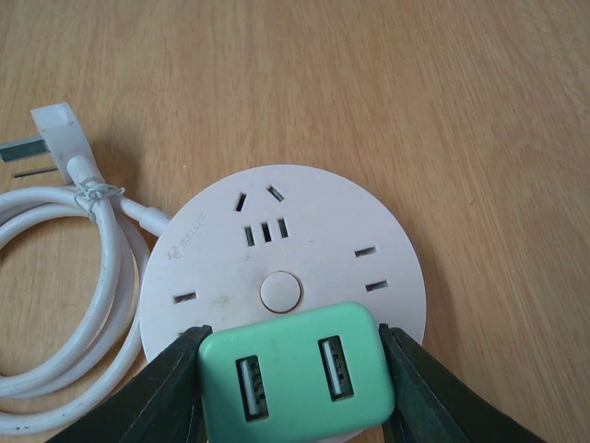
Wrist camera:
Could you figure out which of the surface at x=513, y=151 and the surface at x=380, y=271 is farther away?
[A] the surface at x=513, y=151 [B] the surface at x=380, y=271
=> A
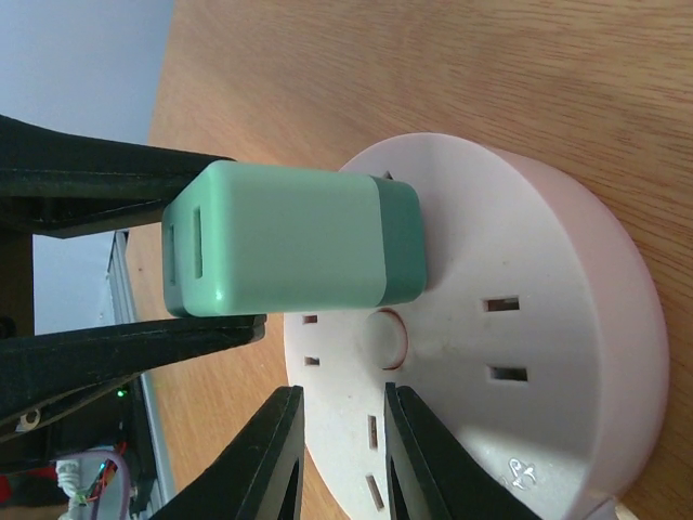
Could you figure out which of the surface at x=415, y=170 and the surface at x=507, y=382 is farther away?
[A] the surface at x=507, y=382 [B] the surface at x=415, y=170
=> B
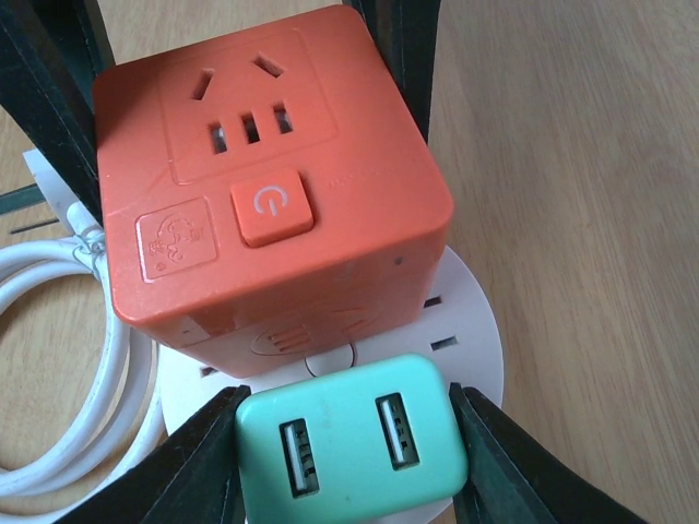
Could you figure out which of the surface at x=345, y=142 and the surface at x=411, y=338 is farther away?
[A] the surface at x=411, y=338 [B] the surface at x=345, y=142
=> A
